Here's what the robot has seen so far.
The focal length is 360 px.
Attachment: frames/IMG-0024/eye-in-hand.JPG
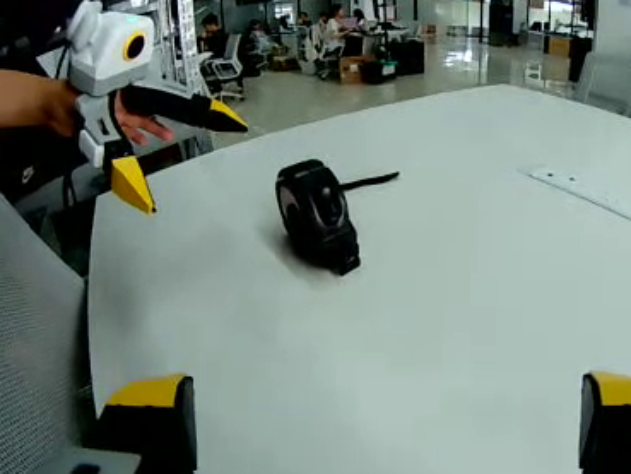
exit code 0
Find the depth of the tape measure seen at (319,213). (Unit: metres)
0.313
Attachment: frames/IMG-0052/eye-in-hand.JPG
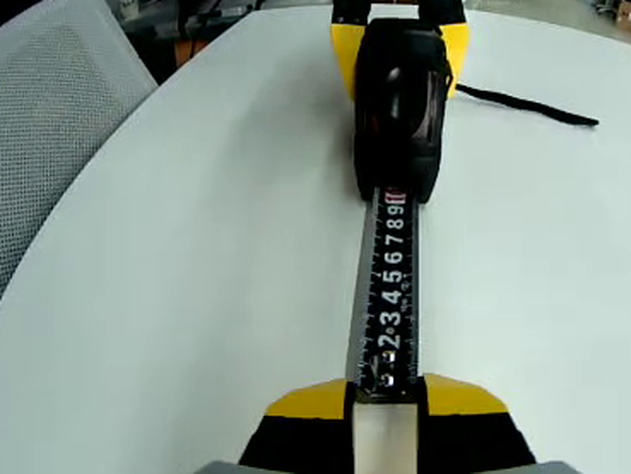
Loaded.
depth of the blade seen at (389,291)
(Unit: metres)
0.144
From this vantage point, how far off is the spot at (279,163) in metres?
0.227
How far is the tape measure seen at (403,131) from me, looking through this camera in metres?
0.155
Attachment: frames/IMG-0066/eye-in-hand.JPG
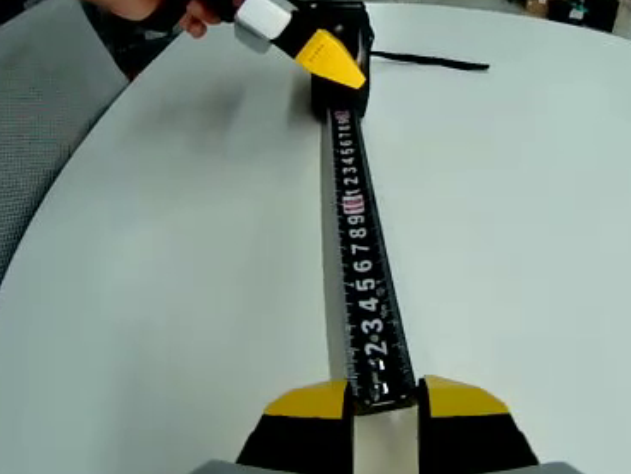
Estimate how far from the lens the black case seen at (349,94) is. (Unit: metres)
0.243
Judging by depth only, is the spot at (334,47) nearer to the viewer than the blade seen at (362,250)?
no
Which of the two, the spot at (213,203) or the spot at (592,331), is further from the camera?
spot at (213,203)
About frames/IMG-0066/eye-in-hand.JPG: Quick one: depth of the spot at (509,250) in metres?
0.176
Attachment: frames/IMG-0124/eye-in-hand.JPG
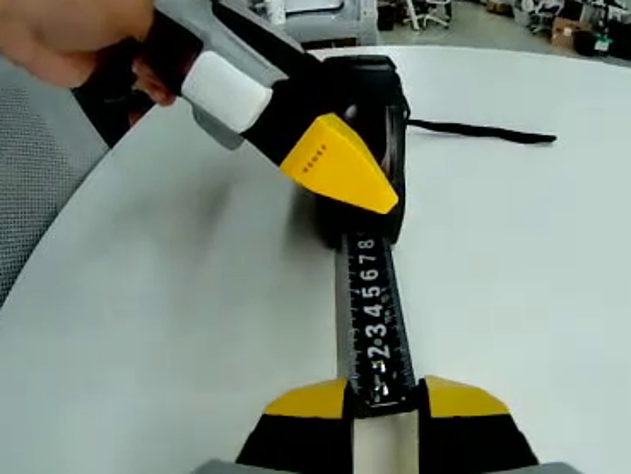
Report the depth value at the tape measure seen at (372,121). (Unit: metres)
0.155
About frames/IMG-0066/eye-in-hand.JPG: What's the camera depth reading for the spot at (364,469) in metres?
0.117
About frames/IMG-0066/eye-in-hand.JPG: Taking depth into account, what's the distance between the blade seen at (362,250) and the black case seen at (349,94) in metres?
0.135
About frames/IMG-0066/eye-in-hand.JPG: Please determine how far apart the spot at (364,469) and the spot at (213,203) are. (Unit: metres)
0.170
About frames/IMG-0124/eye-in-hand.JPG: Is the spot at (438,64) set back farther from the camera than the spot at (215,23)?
yes
